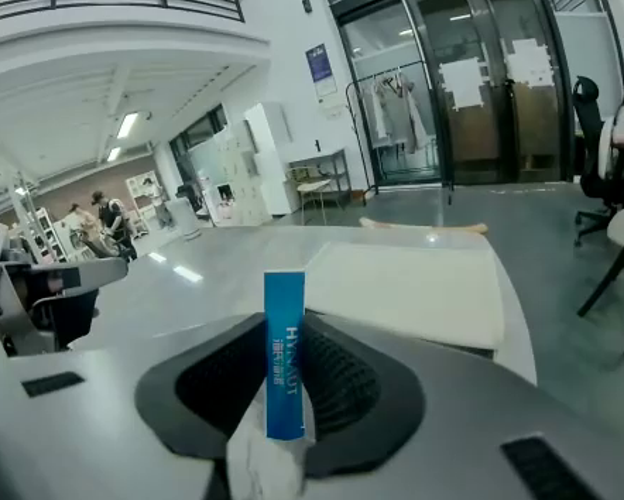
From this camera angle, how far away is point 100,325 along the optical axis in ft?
1.25

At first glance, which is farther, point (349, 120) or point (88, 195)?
point (88, 195)

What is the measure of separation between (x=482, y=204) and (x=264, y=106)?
9.178 ft

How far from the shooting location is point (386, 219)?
6.961 ft

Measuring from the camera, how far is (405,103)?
5.645 ft

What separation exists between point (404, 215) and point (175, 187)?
16.977ft

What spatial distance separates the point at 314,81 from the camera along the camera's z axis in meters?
2.18

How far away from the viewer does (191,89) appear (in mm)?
2751

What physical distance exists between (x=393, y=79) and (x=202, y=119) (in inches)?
160.56

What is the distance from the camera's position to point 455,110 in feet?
6.22

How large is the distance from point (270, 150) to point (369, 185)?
1.38 meters

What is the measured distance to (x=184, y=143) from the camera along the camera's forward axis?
426.7cm

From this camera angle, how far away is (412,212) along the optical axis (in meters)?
2.11

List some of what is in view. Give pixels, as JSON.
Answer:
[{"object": "lid", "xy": [411, 290]}]

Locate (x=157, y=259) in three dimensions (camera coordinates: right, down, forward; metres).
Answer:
(-0.590, 0.053, 0.709)

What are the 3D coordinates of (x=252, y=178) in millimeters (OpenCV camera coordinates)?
(-909, -1078, 3049)

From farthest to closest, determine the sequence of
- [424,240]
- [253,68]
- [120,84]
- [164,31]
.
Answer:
[253,68], [120,84], [164,31], [424,240]
